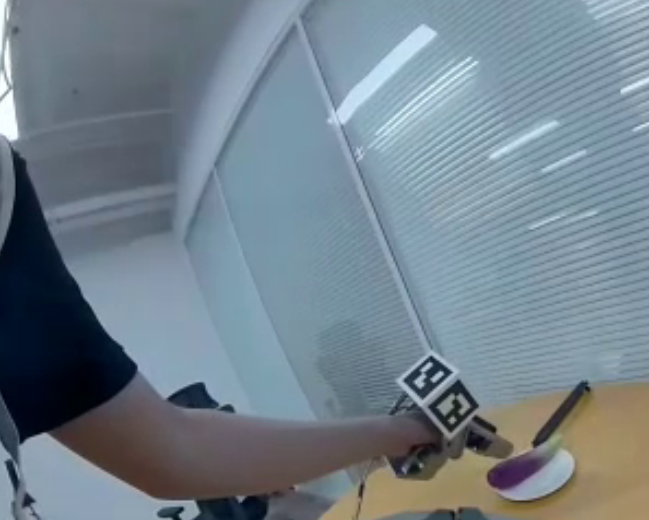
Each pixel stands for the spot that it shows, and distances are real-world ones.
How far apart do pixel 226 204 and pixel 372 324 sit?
1.304 metres

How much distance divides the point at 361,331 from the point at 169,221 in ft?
8.007

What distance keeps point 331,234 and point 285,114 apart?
586 millimetres

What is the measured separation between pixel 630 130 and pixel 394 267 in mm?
803

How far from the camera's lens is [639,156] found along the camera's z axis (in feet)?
1.658

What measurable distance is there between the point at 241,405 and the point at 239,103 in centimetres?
217.9

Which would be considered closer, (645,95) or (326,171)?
(645,95)

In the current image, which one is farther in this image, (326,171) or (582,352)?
(326,171)

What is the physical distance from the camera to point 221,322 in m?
2.711

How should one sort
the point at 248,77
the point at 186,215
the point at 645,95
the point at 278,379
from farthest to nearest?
the point at 186,215 > the point at 278,379 > the point at 248,77 > the point at 645,95

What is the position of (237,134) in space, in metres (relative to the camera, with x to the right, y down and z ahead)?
(-0.487, -0.673, 1.921)

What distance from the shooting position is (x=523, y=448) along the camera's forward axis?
51.1cm

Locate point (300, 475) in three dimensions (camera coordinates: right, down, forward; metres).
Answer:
(-0.040, 0.216, 0.311)

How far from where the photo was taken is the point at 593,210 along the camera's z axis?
601 millimetres

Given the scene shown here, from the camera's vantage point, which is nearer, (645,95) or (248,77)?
(645,95)

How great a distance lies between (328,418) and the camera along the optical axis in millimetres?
1747

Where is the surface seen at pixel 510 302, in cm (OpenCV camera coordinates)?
(49.8, 10.0, 80.6)

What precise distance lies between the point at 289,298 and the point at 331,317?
0.333 metres

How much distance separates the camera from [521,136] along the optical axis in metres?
0.729

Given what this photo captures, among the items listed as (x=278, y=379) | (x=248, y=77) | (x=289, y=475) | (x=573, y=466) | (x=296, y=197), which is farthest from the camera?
(x=278, y=379)

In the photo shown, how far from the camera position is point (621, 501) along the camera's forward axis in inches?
9.44

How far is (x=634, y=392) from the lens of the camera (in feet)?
1.524

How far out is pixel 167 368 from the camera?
2.696 meters
